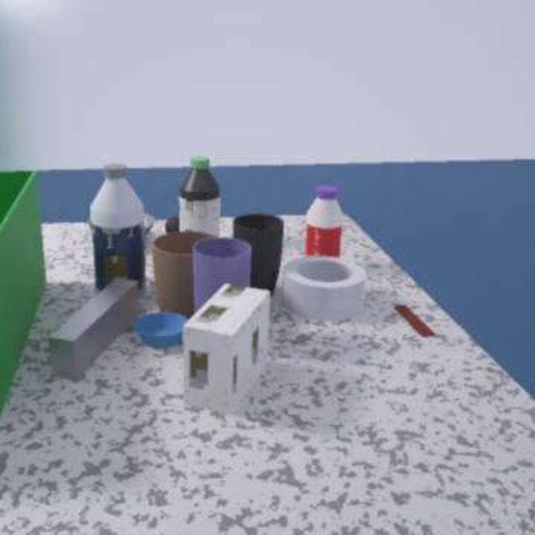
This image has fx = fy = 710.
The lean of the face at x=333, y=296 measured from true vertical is 0 deg.
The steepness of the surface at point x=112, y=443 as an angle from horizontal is 0 deg.
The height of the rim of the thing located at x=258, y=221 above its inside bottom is 10 cm.
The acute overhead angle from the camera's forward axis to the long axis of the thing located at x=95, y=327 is 13 deg.
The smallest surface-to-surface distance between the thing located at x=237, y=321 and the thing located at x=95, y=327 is 13 cm.
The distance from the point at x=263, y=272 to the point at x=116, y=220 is 21 cm.
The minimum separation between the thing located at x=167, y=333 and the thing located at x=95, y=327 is 2 cm.
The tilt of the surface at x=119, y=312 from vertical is 0 deg.
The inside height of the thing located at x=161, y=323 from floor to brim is 2 cm.
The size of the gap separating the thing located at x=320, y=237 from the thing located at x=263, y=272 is 8 cm.
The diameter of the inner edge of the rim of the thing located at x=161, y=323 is 6 cm.
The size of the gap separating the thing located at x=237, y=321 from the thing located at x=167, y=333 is 5 cm.
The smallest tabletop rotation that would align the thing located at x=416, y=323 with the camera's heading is 15 deg.
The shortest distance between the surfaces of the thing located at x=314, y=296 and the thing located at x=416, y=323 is 4 cm.
